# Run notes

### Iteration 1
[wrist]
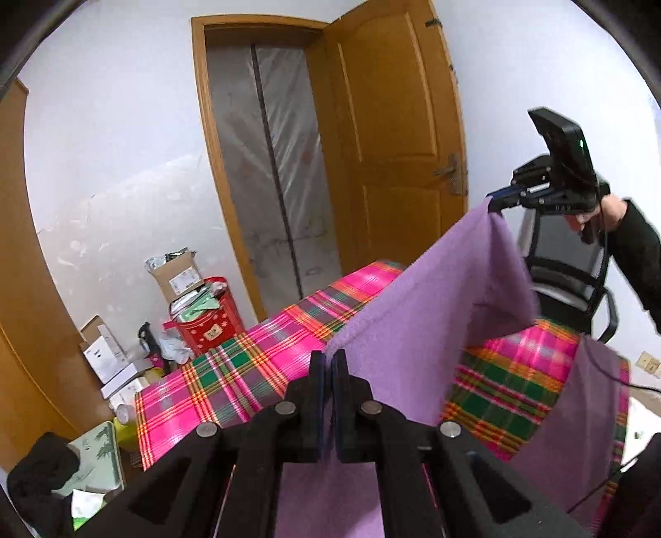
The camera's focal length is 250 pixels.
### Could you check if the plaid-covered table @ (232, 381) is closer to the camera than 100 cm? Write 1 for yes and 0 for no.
1

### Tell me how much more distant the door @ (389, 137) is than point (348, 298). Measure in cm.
50.0 cm


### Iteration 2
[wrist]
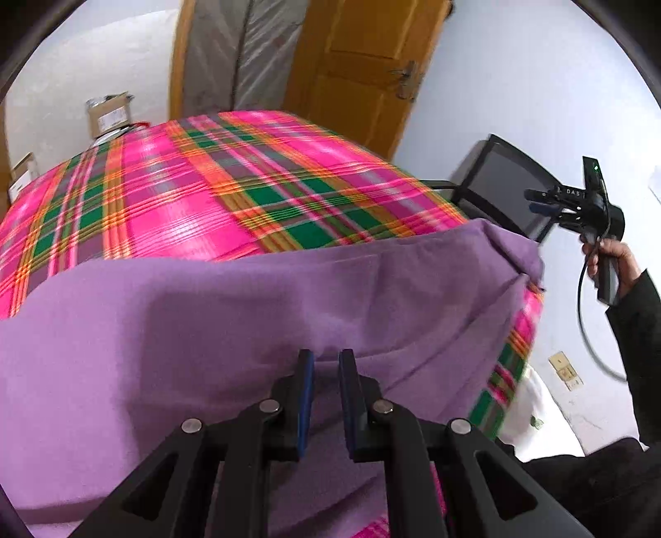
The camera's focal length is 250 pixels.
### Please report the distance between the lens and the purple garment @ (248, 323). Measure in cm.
14.0 cm

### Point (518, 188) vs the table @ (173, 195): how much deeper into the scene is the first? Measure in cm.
52.5 cm

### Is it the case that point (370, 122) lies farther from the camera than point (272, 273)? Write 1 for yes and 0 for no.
1

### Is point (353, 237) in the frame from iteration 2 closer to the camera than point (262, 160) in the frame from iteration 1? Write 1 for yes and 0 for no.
1

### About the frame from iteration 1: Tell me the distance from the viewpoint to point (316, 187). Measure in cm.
171.0 cm

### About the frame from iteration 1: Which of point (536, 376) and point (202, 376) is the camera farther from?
Point (202, 376)

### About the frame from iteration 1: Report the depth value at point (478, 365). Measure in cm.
36.5 cm

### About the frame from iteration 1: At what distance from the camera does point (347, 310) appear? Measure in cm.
56.6 cm

